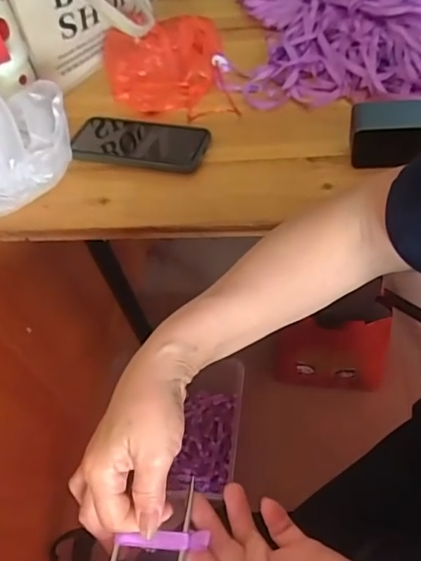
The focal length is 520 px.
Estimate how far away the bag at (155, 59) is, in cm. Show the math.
Endpoints: (103, 52), (222, 52)
Physical size ≈ 16.1 cm
Size in pixels = 222 - 103 = 119 px
Depth = focal length * physical size / size in pixels = 520 * 16.1 / 119 = 70.4 cm
